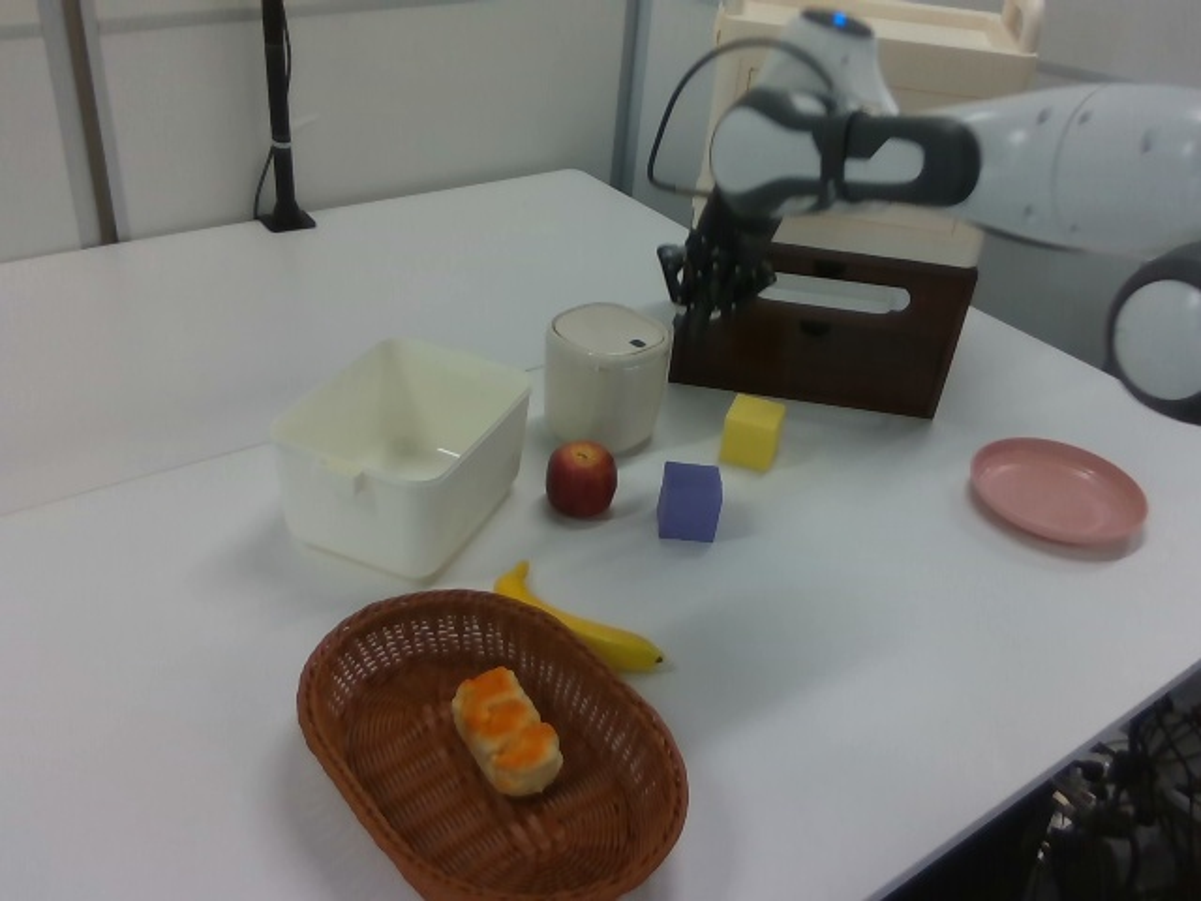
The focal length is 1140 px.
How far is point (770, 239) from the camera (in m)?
1.11
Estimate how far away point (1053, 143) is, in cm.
73.8
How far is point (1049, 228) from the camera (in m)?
0.76
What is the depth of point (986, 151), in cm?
76.8
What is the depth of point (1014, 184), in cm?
76.2
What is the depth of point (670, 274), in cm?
114.8
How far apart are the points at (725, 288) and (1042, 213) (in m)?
0.44
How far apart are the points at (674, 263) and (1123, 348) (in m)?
0.54
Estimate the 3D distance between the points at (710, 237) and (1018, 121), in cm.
39.1
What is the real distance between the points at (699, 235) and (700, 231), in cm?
0.5
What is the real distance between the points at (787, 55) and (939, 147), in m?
0.25
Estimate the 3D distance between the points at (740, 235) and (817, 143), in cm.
24.3
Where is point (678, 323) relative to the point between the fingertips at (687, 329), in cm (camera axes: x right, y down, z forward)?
-1.1, -0.4, -1.8
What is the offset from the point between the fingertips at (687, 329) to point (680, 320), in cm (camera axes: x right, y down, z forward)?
-1.0, -0.8, -2.1
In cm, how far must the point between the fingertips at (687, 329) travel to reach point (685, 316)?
3.2
